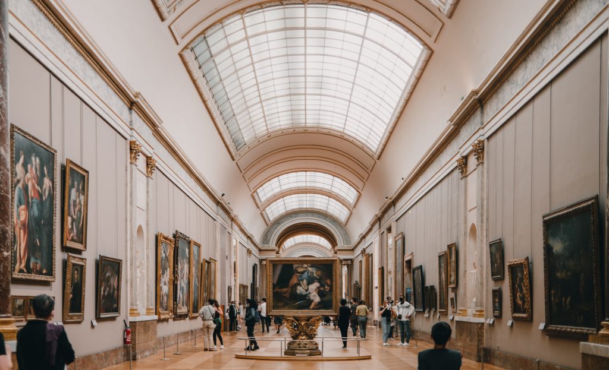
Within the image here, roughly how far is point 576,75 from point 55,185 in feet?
32.0

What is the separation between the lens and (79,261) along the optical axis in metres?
14.1

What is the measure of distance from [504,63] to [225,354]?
38.6ft

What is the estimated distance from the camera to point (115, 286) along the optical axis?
16828 mm

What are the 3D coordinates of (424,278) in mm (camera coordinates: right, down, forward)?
(4922, 3860, 27359)

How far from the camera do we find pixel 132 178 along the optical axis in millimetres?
18594

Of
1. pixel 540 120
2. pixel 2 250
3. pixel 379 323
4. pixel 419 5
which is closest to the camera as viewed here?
pixel 2 250

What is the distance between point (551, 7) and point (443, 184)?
11.9 m

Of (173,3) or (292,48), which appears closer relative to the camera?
(173,3)

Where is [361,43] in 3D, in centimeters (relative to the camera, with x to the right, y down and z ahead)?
(237, -591, 2783)

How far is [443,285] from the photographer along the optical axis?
2292 centimetres

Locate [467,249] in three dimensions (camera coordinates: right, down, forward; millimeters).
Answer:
(4860, 1912, 19828)

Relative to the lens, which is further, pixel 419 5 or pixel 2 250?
pixel 419 5

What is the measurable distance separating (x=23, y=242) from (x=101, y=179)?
5.33 metres

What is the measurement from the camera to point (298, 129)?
132 ft

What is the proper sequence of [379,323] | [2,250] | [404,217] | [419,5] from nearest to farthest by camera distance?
[2,250]
[419,5]
[404,217]
[379,323]

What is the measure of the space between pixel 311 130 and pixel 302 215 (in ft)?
89.2

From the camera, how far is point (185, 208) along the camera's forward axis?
27.4 meters

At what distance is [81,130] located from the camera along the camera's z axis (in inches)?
572

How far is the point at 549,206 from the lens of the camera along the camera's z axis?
13023 mm

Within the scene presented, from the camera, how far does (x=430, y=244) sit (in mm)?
26156

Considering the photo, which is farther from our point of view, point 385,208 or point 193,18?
point 385,208

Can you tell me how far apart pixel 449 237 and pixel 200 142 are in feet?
39.2
